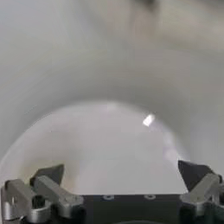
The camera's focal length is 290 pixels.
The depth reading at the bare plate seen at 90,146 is 43.0 centimetres.
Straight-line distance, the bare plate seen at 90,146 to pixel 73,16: 20.0 centimetres.
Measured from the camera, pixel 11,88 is 40.7 centimetres away.
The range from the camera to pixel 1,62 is 40.3 centimetres.
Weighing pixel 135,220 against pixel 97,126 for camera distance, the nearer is pixel 135,220.
